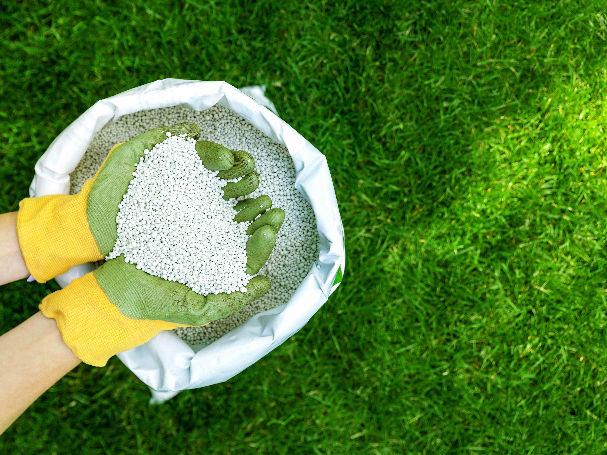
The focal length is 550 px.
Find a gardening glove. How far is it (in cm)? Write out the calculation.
Pixel: (100, 200)
Edges: (20, 247), (245, 152)
Size in pixels = √((245 − 20)² + (247 − 152)²) = 244 px
True size ≈ 22.8 cm
Distance from the camera = focal length × true size / size in pixels = 550 × 22.8 / 244 = 51.4 cm
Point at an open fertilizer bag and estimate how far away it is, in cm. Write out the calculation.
Pixel: (262, 326)
Edges: (156, 82), (260, 358)
Size in pixels = √((260 − 156)² + (358 − 82)²) = 295 px
True size ≈ 28.8 cm
Distance from the camera = focal length × true size / size in pixels = 550 × 28.8 / 295 = 53.7 cm
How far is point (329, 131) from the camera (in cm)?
64.0
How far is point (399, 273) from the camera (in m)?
0.639
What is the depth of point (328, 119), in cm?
64.3
